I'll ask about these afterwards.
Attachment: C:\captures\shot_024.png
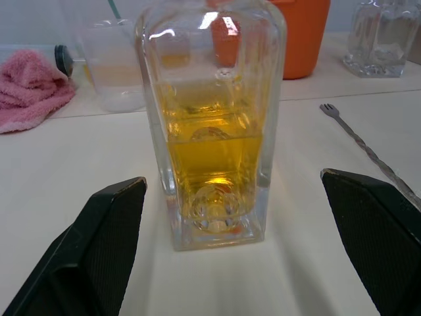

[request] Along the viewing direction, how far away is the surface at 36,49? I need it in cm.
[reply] approximately 32.9 centimetres
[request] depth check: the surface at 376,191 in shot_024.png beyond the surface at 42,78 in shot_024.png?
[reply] no
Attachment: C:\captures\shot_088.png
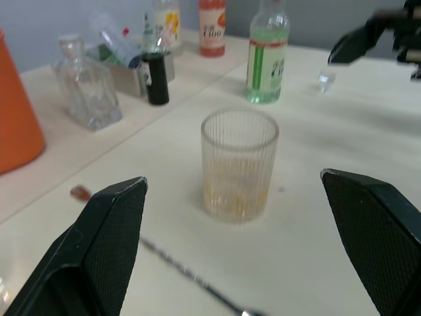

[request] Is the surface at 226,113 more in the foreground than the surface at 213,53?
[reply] yes
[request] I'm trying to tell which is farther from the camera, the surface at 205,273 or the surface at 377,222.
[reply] the surface at 205,273
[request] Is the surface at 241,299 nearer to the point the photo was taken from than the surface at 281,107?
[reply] yes
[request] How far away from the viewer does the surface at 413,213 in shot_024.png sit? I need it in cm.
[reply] approximately 6.3 centimetres
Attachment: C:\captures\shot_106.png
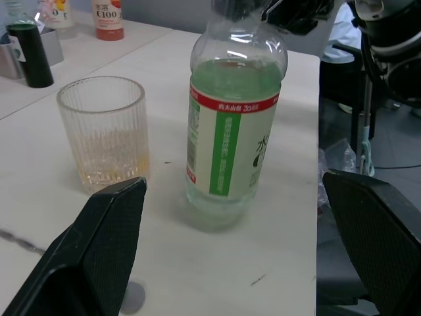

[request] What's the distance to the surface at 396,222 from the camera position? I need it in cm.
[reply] approximately 6.2 centimetres
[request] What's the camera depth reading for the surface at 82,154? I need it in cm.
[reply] approximately 21.3 centimetres
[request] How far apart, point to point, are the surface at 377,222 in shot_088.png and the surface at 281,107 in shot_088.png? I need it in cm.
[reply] approximately 38.6 centimetres
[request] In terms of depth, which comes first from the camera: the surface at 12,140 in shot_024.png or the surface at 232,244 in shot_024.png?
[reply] the surface at 232,244 in shot_024.png
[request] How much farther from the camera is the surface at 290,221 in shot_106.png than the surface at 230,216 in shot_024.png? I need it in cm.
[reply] 9.7 centimetres
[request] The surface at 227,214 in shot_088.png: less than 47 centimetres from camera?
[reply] yes
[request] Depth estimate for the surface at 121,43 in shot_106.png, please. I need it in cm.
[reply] approximately 58.1 centimetres
